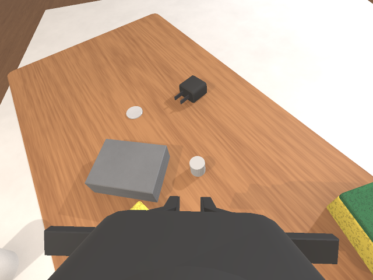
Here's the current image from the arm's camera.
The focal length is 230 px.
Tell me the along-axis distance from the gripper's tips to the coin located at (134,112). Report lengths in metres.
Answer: 0.187 m
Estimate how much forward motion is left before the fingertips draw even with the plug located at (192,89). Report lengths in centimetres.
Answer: 17.8 cm
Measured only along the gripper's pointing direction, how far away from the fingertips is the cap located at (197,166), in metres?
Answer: 0.102 m
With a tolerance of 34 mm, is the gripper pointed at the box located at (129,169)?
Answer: nope
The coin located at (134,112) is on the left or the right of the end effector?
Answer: left
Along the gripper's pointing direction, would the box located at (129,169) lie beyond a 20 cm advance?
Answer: nope
